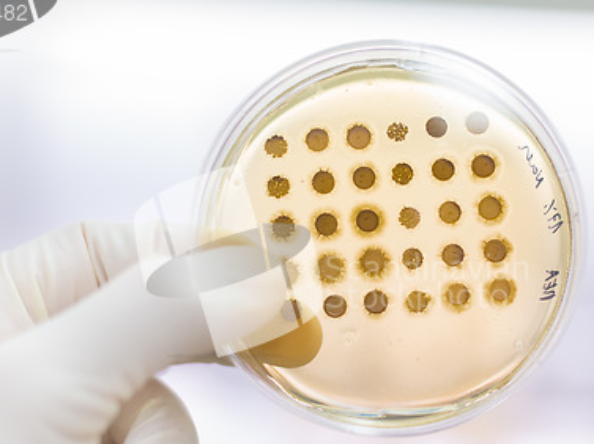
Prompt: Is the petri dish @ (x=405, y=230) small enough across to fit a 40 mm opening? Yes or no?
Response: No

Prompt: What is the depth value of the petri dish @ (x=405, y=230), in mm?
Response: 241

